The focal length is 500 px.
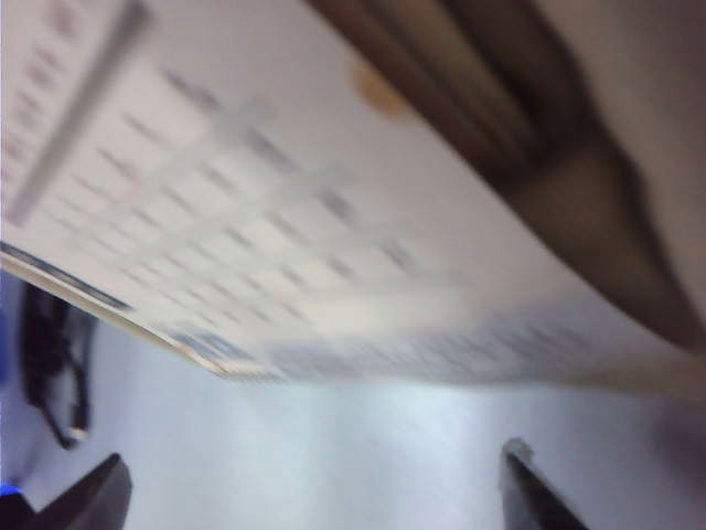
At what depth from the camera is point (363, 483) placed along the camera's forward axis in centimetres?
16.5

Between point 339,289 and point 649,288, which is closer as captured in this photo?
point 649,288

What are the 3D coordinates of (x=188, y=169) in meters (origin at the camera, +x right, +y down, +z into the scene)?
(-0.021, -0.012, 0.063)

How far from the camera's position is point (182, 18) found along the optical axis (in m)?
0.041

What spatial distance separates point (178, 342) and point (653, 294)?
15.1cm

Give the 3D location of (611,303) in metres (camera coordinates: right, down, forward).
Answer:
(0.031, 0.005, 0.062)

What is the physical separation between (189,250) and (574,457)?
9.9 cm

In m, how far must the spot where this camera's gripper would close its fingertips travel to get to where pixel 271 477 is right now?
0.117

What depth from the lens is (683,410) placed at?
104mm

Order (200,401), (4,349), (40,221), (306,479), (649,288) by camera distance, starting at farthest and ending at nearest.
(4,349) → (200,401) → (306,479) → (40,221) → (649,288)

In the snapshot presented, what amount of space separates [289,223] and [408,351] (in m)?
0.042

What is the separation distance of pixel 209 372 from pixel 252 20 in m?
0.224

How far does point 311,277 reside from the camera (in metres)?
0.081

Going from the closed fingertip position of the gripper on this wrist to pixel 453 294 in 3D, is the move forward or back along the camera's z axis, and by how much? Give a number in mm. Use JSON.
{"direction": "back", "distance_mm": 26}

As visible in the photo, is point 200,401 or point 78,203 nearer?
point 78,203

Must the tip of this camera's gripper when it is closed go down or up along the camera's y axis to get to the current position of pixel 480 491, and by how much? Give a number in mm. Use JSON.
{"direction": "down", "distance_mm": 24}

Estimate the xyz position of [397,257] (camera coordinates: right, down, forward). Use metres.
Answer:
(0.005, -0.001, 0.065)

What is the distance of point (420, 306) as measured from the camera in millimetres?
77

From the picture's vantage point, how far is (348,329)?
9.7 centimetres

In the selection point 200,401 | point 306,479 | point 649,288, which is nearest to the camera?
point 649,288

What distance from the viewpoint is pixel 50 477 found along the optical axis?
402 millimetres

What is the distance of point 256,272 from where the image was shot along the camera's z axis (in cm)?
8.7

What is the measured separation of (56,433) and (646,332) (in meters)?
0.437

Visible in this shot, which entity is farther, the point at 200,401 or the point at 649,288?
the point at 200,401

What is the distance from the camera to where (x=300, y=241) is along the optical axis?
71 mm

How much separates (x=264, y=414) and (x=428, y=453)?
0.084 meters

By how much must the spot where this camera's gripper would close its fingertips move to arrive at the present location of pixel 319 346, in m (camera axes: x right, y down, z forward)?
(0.000, -0.018, 0.019)
